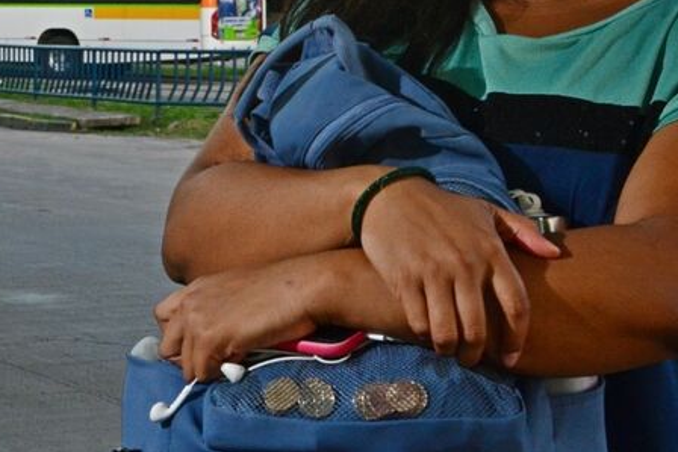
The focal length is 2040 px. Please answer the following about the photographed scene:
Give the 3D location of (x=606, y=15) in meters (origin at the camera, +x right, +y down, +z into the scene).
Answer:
(0.26, -0.21, 2.04)

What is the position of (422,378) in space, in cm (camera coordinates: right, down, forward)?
(7, 12, 167)

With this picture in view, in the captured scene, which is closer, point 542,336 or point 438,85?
point 542,336

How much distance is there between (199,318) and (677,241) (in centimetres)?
42

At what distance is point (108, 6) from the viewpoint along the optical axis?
44708 millimetres

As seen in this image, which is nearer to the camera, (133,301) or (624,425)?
(624,425)

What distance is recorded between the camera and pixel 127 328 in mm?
10950

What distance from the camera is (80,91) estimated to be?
3244cm

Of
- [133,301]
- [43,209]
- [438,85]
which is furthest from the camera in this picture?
[43,209]

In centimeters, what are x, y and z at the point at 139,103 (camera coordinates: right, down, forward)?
(-300, -185, 3060)

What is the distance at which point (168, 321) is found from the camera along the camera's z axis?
1.81 m

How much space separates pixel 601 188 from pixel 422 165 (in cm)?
22

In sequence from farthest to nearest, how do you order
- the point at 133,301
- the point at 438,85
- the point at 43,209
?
the point at 43,209 → the point at 133,301 → the point at 438,85

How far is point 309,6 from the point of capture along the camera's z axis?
84.4 inches

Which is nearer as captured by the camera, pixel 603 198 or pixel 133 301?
pixel 603 198

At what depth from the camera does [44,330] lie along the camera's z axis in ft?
35.6

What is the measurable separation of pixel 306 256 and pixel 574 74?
0.37 m

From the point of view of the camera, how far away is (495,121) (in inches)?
78.9

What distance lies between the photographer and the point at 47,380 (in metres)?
9.41

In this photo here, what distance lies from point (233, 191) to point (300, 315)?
237mm

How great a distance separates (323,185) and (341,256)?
0.10 m

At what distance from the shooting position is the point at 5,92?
1377 inches

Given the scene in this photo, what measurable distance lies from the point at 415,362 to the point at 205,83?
2954 cm
